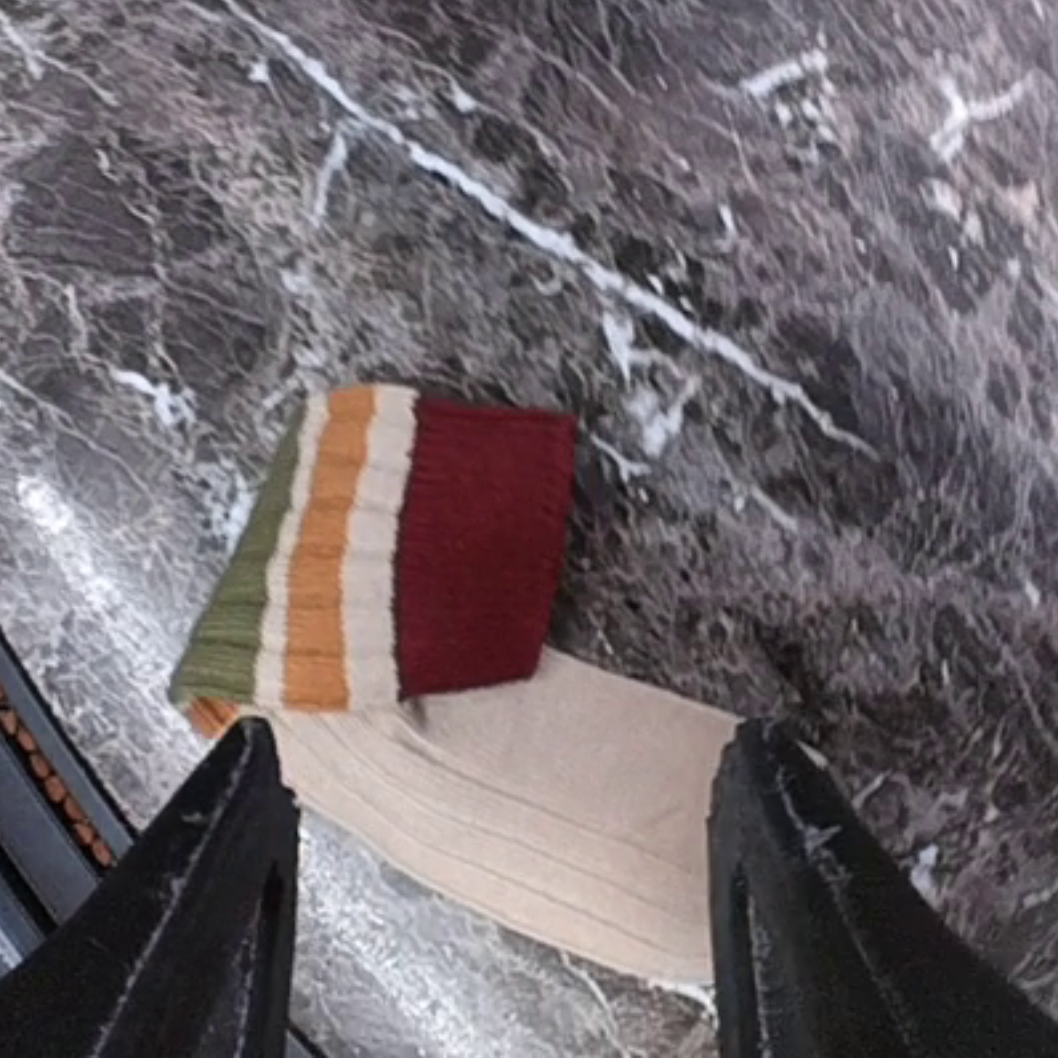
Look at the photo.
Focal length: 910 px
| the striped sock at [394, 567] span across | 8.0 cm |
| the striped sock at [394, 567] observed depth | 21.5 cm |
